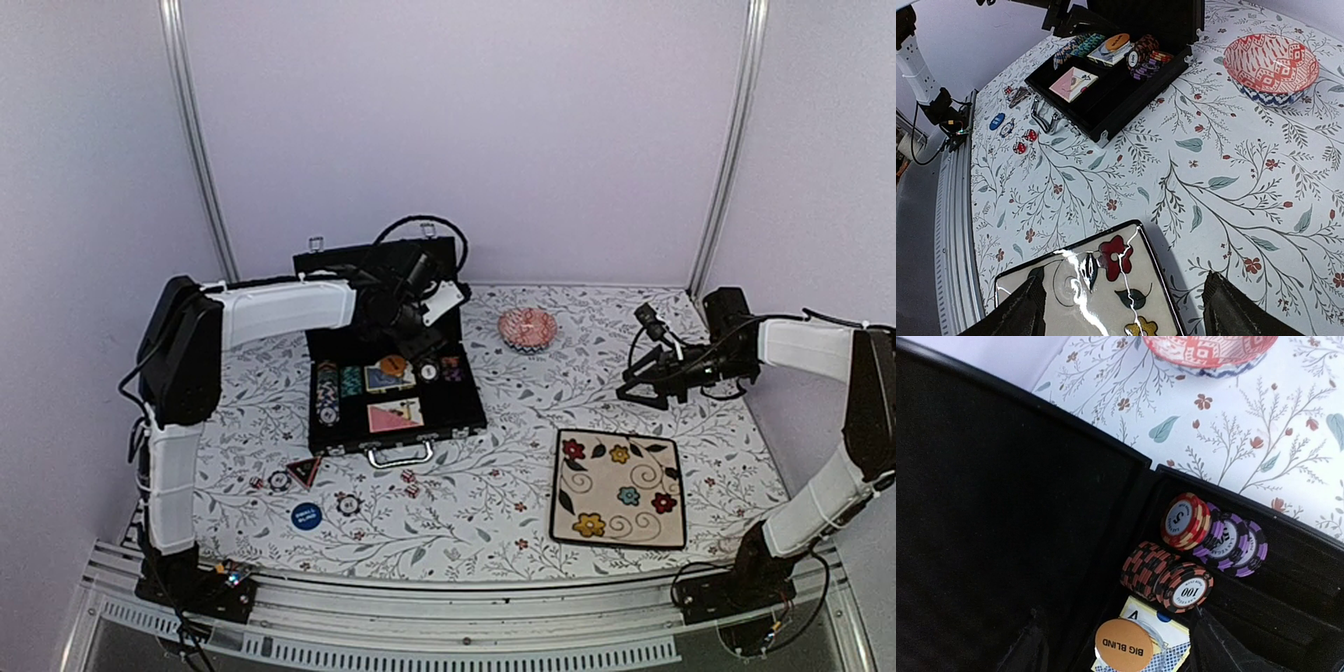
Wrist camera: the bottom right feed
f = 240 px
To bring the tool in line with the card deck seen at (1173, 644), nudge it right.
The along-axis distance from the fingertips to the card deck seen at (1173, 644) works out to 3 centimetres.
